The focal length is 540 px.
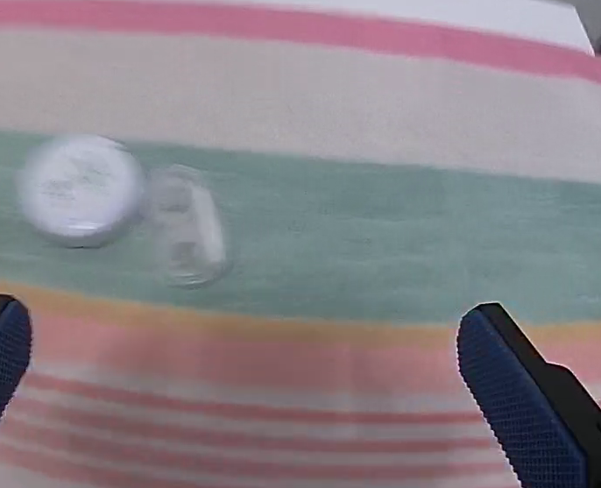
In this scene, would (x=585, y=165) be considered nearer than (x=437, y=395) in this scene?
No

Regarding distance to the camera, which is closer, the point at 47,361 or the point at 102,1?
the point at 47,361

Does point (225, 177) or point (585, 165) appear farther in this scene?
point (585, 165)

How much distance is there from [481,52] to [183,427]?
285 mm

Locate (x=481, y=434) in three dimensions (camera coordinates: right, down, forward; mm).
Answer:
(83, 89, 228)

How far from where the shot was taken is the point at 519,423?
3.68 inches

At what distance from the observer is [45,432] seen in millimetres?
205

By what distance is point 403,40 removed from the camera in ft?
1.057

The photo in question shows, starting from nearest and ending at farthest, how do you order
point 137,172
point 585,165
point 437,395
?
1. point 437,395
2. point 137,172
3. point 585,165

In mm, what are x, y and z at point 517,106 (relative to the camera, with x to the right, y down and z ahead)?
(137, -80, 310)

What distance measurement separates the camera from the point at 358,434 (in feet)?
0.731

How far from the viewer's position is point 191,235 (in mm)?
252

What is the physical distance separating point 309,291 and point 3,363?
16.3cm

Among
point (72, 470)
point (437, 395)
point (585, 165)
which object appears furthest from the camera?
point (585, 165)

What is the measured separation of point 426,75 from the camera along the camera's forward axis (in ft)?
1.021

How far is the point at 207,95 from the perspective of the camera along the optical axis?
0.944 feet

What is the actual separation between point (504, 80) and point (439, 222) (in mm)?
120

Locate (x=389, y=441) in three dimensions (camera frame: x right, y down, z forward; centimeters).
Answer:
(4.0, 8.7, 22.3)

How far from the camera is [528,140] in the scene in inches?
11.80

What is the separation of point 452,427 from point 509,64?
0.761 ft

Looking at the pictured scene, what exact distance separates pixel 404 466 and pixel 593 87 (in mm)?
278

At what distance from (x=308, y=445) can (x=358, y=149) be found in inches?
6.00

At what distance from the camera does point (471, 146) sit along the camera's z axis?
0.293 m
